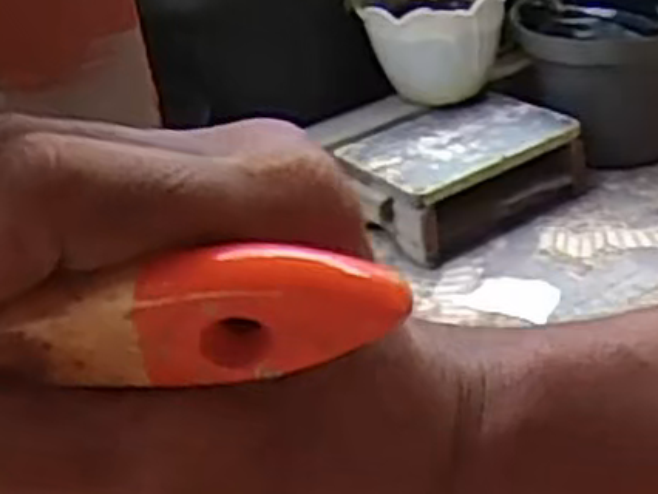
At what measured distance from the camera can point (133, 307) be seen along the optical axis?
194mm

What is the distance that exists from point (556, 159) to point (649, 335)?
107.7 centimetres

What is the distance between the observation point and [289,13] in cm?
135.6

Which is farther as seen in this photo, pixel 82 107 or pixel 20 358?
pixel 82 107

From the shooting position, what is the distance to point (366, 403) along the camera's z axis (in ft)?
0.727

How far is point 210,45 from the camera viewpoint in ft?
4.387

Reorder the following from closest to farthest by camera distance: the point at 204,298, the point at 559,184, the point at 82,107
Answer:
the point at 204,298 < the point at 82,107 < the point at 559,184

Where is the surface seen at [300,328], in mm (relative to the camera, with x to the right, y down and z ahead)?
(-5, 14, 196)

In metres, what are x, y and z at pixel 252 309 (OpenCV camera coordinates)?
(-0.013, 0.011, 0.194)

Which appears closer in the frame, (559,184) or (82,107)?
(82,107)

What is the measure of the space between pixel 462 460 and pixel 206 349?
0.080m

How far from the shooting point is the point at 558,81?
1.389 meters

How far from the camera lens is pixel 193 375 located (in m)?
0.204

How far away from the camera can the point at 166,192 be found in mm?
194

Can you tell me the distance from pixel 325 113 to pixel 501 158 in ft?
0.857

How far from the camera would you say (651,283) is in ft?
3.902

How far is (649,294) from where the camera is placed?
1176mm

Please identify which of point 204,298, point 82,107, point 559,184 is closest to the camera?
point 204,298

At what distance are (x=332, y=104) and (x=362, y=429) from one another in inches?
47.89

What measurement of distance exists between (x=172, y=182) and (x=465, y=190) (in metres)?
1.104

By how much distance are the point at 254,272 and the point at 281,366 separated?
0.064 ft

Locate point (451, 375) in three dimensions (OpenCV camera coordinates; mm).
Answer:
(29, 30, 257)
